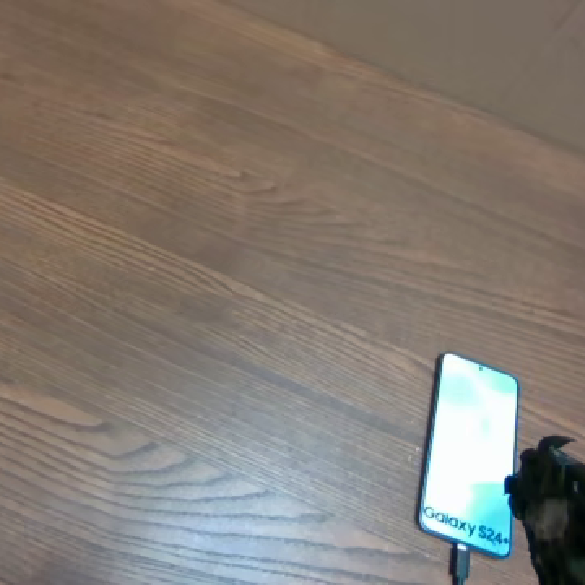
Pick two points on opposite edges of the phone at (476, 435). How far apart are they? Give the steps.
Actual size ≈ 15.2 cm
Endpoints: (463, 542), (486, 367)
Size in pixels = sqrt((486 - 463)^2 + (542 - 367)^2) = 177 px
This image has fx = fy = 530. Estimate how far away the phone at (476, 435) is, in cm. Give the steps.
Depth = focal length * actual size / size in pixels = 530 * 15.2 / 177 = 45.5 cm
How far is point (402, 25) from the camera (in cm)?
62.1
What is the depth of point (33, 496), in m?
0.368
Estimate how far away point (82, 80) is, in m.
0.563
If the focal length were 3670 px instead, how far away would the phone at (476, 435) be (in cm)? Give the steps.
Depth = focal length * actual size / size in pixels = 3670 * 15.2 / 177 = 315.2 cm
